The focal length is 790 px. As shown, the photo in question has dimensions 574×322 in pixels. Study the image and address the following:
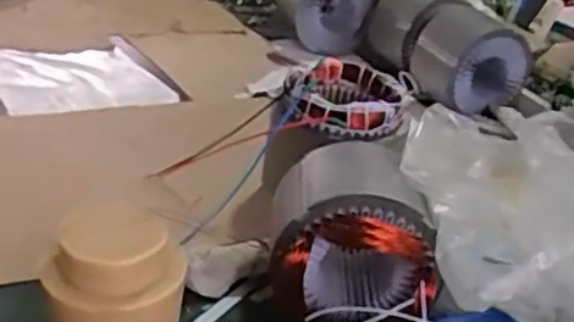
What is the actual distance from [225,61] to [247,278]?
0.720 metres

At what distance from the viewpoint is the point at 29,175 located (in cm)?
103.3

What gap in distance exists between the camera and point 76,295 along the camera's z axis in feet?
2.013

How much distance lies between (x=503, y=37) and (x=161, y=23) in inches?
25.47

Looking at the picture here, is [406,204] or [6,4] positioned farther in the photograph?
[6,4]

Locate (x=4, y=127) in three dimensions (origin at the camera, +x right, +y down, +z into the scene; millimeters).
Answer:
(-382, -45, 1074)

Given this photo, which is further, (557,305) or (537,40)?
(537,40)

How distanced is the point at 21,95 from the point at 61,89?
6.0 centimetres

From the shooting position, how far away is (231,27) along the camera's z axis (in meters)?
1.596

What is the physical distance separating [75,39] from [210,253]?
824 mm

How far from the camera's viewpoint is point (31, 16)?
1492 millimetres

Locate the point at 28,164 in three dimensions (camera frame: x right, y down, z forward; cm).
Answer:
(-33.9, 0.4, 104.2)

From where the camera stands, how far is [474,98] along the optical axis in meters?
1.379

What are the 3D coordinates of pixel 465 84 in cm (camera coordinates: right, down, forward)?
(30.7, -13.1, 136.1)

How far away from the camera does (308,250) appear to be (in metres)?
0.699

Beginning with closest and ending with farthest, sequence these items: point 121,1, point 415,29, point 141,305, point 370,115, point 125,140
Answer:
point 141,305, point 370,115, point 125,140, point 415,29, point 121,1

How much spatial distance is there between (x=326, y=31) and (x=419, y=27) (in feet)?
0.777

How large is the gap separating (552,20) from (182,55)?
767 millimetres

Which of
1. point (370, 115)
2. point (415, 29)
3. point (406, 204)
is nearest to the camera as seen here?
point (406, 204)

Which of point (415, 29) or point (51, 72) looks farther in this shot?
point (415, 29)

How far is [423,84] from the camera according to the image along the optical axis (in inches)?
55.24

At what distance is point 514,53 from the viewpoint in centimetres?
129.4

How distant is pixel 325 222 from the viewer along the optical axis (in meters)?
0.693
